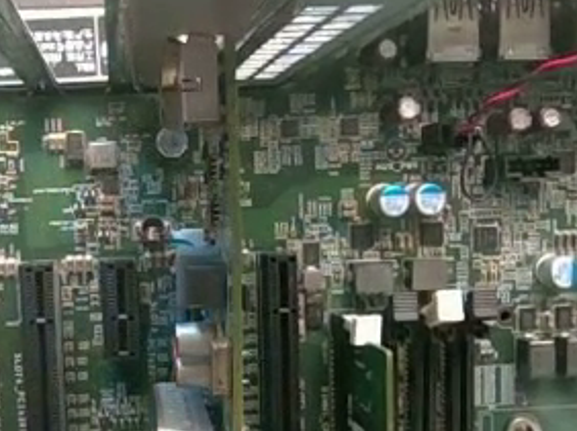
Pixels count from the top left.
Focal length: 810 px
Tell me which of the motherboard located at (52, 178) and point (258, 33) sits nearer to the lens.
point (258, 33)
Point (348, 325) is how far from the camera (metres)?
0.203 metres
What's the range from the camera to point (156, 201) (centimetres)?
20.8 centimetres
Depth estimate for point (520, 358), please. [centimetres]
22.9 centimetres
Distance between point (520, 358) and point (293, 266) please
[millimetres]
69 millimetres
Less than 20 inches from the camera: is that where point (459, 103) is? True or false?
true
